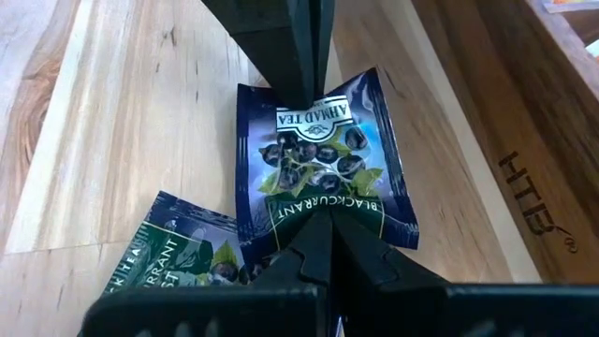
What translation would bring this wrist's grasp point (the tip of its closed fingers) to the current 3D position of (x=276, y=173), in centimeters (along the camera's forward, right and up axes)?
(0.7, -2.1, 1.7)

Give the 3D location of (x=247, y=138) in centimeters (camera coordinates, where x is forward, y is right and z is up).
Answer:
(12.4, -2.3, 1.3)

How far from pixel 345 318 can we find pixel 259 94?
0.312 ft

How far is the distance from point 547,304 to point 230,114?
123 millimetres

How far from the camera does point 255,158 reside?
119 mm

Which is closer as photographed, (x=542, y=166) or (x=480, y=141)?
(x=542, y=166)

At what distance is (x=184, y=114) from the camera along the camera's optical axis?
133mm

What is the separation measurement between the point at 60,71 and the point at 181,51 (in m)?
0.056

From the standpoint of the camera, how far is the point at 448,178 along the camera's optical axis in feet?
0.403

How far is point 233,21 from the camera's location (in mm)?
103

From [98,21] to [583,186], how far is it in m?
0.219

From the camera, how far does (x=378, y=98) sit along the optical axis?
0.404 ft

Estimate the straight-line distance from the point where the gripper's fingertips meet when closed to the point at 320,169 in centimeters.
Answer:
2.0

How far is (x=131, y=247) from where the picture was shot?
105 millimetres

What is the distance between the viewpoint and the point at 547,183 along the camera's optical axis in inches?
4.00

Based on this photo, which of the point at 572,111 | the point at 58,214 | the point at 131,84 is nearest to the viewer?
the point at 572,111

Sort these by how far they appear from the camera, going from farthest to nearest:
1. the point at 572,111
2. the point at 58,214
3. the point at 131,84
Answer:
the point at 131,84 → the point at 58,214 → the point at 572,111

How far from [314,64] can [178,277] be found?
0.092 m

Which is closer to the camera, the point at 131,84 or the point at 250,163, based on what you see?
the point at 250,163

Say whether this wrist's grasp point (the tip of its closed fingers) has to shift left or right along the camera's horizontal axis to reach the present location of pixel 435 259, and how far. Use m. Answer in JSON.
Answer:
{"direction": "right", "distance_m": 0.036}

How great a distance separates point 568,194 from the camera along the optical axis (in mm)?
95

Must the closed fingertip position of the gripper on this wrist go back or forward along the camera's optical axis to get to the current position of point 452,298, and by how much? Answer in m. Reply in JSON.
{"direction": "back", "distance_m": 0.074}

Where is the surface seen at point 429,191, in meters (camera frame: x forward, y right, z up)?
(0.120, 0.049, -0.009)

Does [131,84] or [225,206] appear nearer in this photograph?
[225,206]

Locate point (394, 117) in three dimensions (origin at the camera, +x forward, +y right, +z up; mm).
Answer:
(135, 40, 23)

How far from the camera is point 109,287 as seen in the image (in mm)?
100

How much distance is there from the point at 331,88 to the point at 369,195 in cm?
5.8
